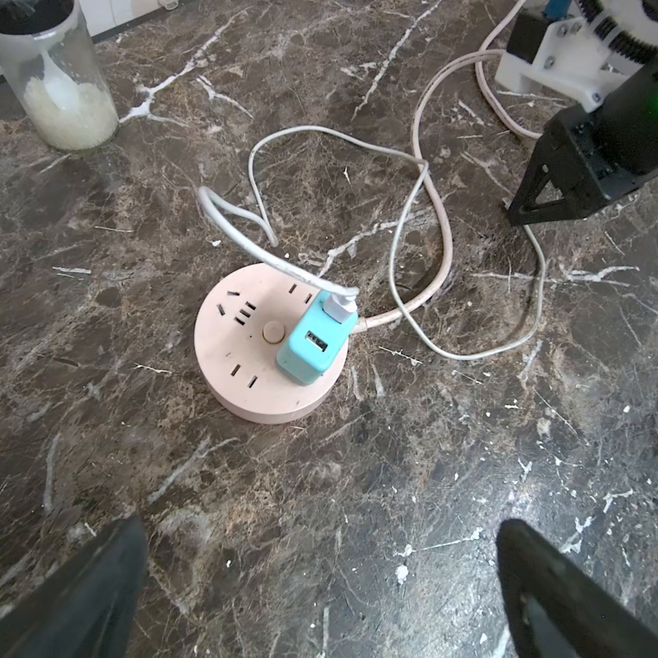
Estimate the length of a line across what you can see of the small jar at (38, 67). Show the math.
True span ~ 6.4 cm
Edge pixels: (9, 84), (90, 39)
Span in the image = sqrt((90 - 9)**2 + (84 - 39)**2) = 93 px
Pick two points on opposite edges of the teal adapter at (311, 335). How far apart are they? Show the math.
True span ~ 2.5 cm
Edge pixels: (296, 325), (337, 354)
Span in the image = sqrt((337 - 296)**2 + (354 - 325)**2) = 50 px
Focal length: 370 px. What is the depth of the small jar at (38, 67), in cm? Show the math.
Depth = focal length * true span / span in the image = 370 * 6.4 / 93 = 25.5 cm
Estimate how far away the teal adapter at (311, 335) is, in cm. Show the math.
Depth = focal length * true span / span in the image = 370 * 2.5 / 50 = 18.5 cm
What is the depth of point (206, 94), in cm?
35.4
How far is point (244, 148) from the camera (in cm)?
33.6
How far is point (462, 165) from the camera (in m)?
0.37
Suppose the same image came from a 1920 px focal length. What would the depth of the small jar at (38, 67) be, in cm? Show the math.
Depth = focal length * true span / span in the image = 1920 * 6.4 / 93 = 132.1 cm
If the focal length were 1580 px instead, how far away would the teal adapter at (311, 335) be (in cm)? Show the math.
Depth = focal length * true span / span in the image = 1580 * 2.5 / 50 = 79.0 cm
